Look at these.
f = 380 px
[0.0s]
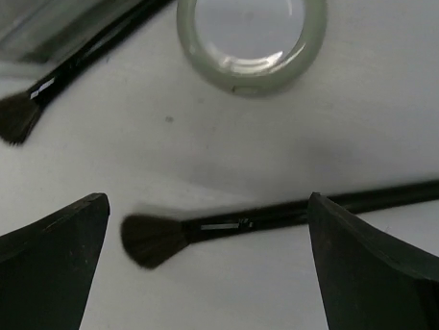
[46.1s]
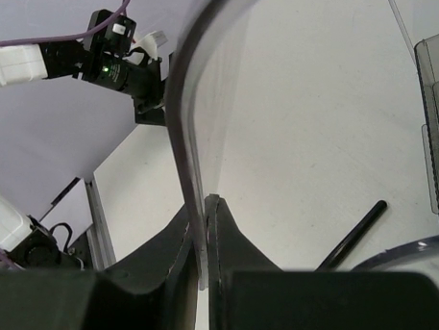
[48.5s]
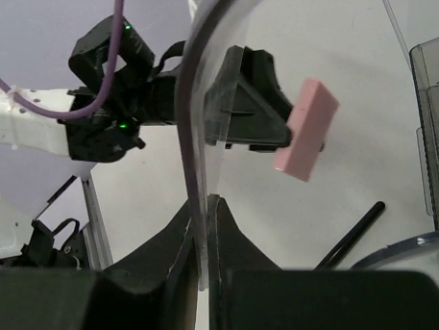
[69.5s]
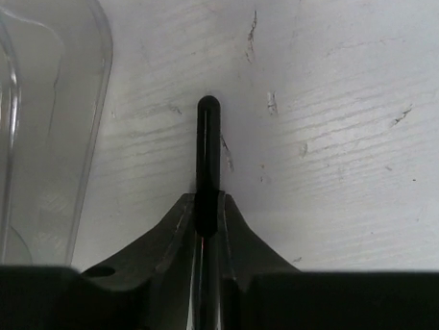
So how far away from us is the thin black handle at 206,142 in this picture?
13.7 centimetres
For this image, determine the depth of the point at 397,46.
12.3 centimetres
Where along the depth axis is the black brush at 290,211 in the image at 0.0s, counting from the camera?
21.5 centimetres
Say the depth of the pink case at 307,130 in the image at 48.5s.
29.9 centimetres
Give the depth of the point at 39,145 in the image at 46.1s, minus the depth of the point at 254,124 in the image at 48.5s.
57.6 centimetres
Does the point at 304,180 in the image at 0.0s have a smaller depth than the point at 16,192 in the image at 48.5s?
yes
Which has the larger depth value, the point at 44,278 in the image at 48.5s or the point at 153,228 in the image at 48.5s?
the point at 153,228 in the image at 48.5s
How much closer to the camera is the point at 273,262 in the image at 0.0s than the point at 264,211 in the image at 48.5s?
29.1 centimetres
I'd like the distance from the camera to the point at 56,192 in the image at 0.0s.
24.6 centimetres
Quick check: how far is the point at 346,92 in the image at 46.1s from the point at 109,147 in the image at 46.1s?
61.2 centimetres
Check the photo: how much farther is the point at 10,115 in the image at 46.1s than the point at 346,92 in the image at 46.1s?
27.1 centimetres
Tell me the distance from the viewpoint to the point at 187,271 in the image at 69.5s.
12.1 centimetres
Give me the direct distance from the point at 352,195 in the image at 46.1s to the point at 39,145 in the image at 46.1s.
72.0 centimetres
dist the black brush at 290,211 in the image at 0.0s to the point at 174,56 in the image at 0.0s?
11.1 centimetres
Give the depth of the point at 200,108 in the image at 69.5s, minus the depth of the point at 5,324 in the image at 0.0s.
5.3 centimetres
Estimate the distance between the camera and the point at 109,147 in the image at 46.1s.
94.4 centimetres
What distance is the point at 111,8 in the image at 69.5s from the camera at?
12.6 centimetres
